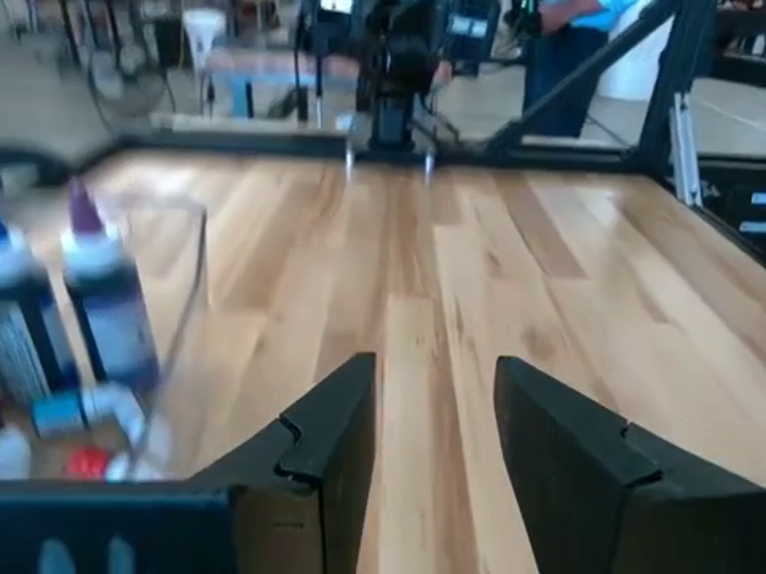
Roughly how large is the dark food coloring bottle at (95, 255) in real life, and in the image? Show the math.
Real size ≈ 11.6 cm
Edges: (77, 182), (128, 386)
Size in pixels = sqrt((128 - 77)^2 + (386 - 182)^2) = 210 px
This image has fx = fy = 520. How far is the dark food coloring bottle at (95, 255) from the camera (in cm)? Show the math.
Depth = focal length * real size / size in pixels = 520 * 11.6 / 210 = 28.7 cm
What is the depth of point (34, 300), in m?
0.26
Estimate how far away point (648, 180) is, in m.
0.74
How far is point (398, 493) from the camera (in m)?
0.26
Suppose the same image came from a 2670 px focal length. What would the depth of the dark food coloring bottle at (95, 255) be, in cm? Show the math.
Depth = focal length * real size / size in pixels = 2670 * 11.6 / 210 = 147.5 cm
